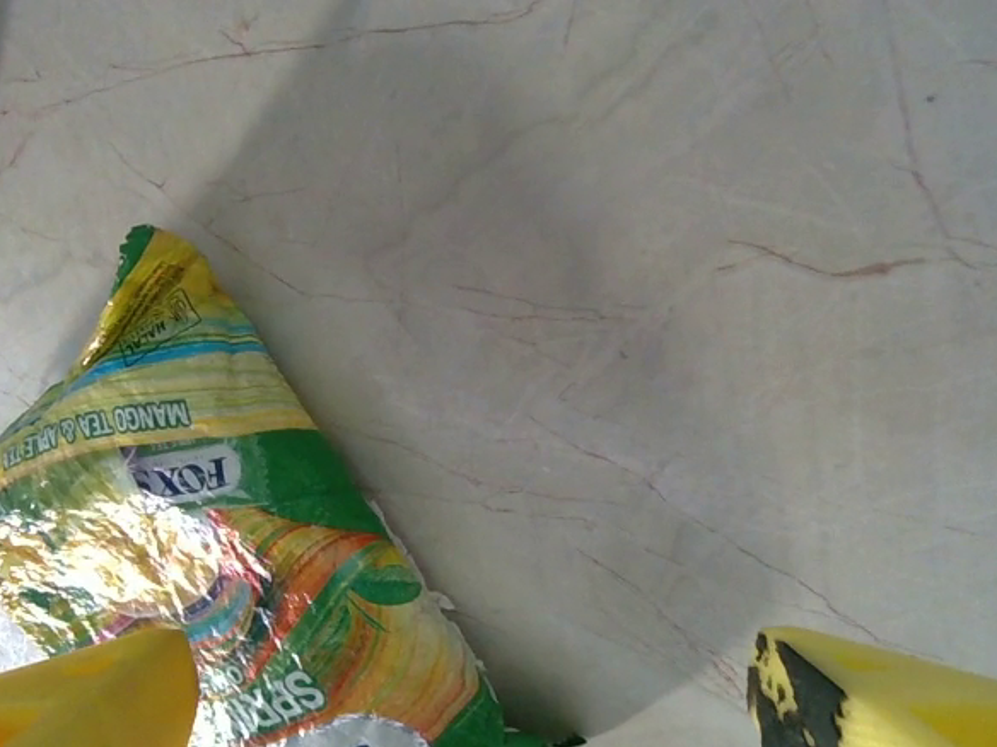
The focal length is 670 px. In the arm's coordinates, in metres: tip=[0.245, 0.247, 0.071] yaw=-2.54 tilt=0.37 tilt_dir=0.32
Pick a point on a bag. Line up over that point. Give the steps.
Bag: at (169, 486)
Spot straight below the gripper: (565, 482)
Error right in the picture ≈ -0.082 m
Error up in the picture ≈ -0.001 m
Picture right, in the arm's axes = (cos(yaw), sin(yaw)) = (cos(-2.54), sin(-2.54)) = (-0.824, -0.566)
Picture up, in the arm's axes = (-sin(yaw), cos(yaw)) = (0.566, -0.824)
Move = error right × picture right + error up × picture up = -0.082 × (-0.824, -0.566) + (-0.001) × (0.566, -0.824) = (0.067, 0.047) m
New position = tip + move = (0.245, 0.247) + (0.067, 0.047) = (0.312, 0.294) m
Distance to move = √(0.067² + 0.047²) = 0.082 m
Already lined up (within 0.02 m)? 0.082 ≥ 0.02, so no
